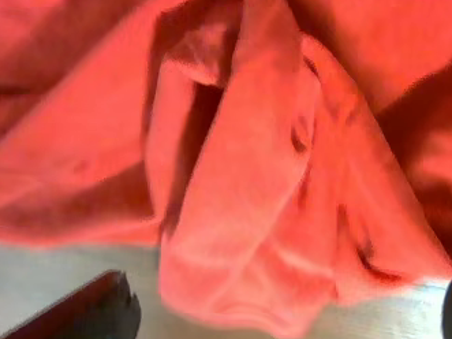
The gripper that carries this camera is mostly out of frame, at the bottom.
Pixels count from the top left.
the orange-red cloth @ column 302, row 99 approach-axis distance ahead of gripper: 0.079 meters
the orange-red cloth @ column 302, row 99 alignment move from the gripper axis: right 0.005 meters, up 0.027 meters
